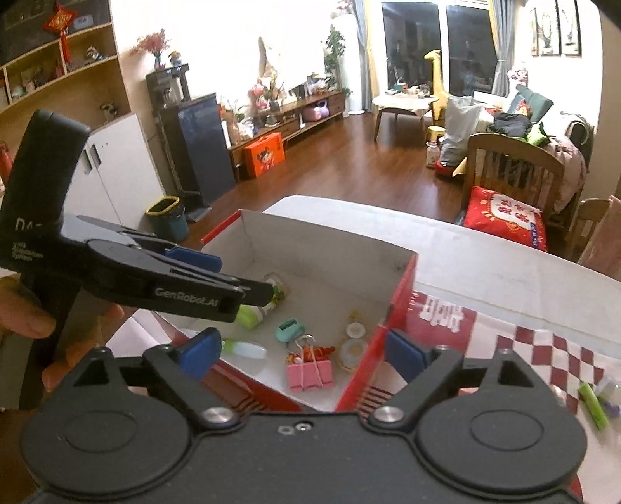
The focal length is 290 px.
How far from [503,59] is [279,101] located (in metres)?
3.359

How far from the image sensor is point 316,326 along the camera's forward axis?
0.386 meters

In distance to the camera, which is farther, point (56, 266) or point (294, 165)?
point (294, 165)

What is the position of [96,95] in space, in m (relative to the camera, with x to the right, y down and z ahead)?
(-1.500, -1.243, 1.428)

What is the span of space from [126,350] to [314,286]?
31.6 cm

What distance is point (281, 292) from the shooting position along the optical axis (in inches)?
16.15

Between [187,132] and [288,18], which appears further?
[288,18]

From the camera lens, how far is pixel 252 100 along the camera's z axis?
272.7cm

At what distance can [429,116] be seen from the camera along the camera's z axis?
3.309 metres

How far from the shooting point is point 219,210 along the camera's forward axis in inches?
88.05

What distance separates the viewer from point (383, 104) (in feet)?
9.145

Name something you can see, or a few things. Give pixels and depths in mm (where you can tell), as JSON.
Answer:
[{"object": "white bottle", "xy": [248, 349], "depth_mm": 356}, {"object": "clip", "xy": [309, 374], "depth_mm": 316}, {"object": "green stick", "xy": [593, 405]}, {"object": "jar", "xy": [278, 289]}]

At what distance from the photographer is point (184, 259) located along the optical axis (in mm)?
224

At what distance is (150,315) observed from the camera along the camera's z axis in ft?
1.417

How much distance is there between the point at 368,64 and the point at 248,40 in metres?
2.255

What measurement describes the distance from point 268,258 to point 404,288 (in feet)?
0.825

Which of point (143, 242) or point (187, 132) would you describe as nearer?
point (143, 242)

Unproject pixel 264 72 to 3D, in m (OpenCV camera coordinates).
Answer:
(-0.430, -2.186, 2.722)
